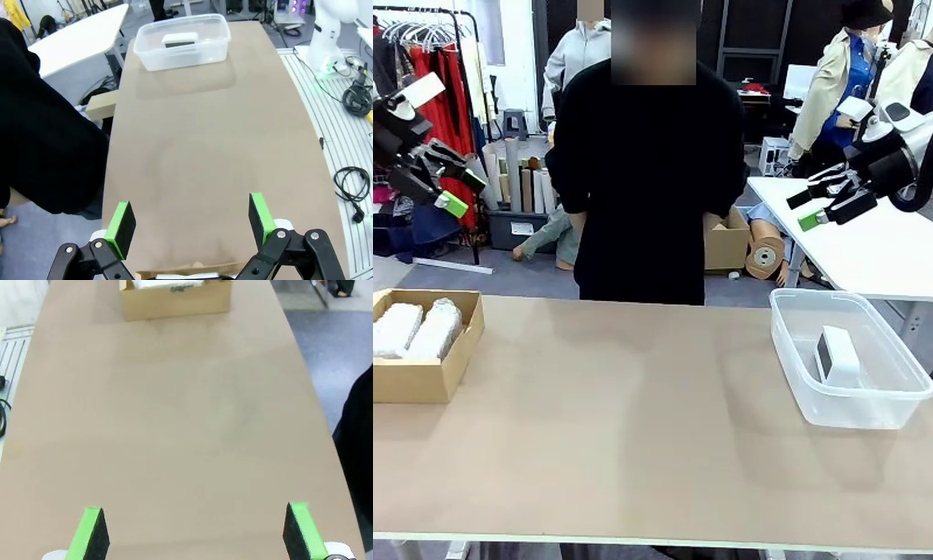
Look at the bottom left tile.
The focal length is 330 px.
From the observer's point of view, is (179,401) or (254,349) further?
(254,349)

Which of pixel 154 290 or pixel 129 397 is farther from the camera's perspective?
pixel 154 290

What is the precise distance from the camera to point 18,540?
46.9cm

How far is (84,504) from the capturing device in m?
0.504

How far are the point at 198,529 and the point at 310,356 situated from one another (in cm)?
170.2

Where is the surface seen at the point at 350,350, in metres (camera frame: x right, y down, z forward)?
(1.047, -0.442, 1.950)

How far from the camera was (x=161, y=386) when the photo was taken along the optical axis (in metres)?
0.631

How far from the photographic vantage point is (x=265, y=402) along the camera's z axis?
1.988 ft

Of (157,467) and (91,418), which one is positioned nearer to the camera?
(157,467)

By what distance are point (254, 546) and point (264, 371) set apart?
0.342 metres

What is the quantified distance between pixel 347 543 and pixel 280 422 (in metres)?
0.240

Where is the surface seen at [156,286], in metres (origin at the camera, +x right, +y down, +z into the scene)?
(-0.066, -0.292, 0.696)

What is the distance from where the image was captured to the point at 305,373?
0.645m

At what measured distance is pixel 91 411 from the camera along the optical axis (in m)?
0.603

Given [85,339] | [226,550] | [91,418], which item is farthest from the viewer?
[85,339]

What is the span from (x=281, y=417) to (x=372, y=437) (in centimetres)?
18.2

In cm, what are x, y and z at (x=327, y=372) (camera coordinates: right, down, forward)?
(82.5, -27.5, 184.6)

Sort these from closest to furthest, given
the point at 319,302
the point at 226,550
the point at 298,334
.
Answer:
the point at 226,550
the point at 298,334
the point at 319,302

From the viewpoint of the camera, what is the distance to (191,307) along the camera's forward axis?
726mm

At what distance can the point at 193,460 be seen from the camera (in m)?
0.546

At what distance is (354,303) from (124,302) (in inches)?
85.51

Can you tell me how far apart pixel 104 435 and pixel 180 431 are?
0.134m

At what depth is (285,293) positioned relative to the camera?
2264 mm
